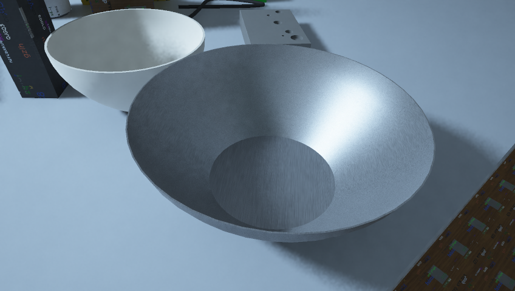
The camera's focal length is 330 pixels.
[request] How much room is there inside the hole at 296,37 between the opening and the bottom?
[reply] 0.005 m
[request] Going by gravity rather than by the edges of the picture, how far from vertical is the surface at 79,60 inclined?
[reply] 29 degrees
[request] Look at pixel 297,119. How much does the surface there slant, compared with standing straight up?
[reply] 42 degrees
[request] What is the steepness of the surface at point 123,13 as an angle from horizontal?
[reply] 85 degrees
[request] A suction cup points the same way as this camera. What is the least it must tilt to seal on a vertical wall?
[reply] 42 degrees
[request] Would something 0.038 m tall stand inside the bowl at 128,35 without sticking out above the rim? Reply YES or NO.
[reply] YES
